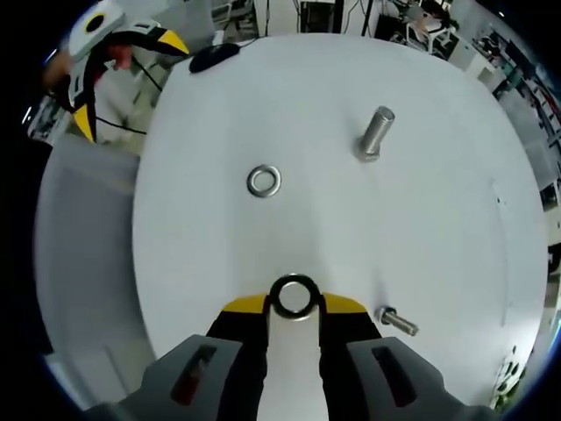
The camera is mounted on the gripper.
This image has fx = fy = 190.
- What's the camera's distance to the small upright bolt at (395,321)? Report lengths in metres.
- Maybe 0.116 metres.
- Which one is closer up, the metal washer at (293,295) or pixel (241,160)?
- The metal washer at (293,295) is nearer.
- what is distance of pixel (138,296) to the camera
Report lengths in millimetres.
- 162 millimetres or so.
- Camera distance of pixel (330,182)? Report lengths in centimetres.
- Somewhere near 18.2 centimetres.
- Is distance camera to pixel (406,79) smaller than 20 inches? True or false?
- True.
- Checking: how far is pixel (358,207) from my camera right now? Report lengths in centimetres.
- It's about 17.5 centimetres away.
